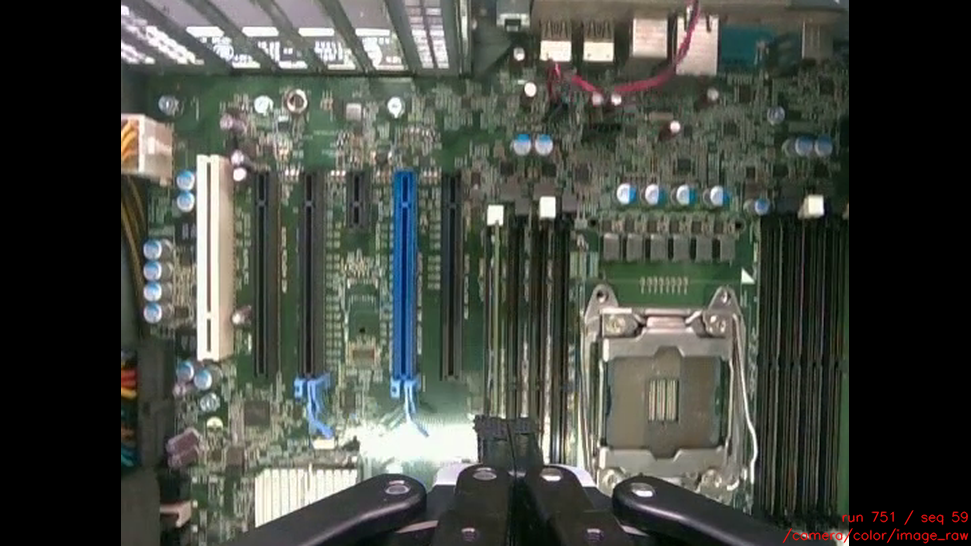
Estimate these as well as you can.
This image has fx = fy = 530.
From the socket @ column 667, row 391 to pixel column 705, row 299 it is 4.4 cm.
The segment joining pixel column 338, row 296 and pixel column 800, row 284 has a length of 20.6 cm.
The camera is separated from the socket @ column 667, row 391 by 23.5 cm.
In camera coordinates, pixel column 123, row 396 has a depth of 20.7 cm.
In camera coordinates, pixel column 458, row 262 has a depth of 23.2 cm.
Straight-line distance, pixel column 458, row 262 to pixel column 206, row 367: 12.0 cm.
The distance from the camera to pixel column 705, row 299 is 23.7 cm.
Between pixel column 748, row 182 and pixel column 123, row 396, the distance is 27.8 cm.
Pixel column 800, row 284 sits 23.5 cm from the camera.
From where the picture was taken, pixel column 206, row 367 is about 23.0 cm away.
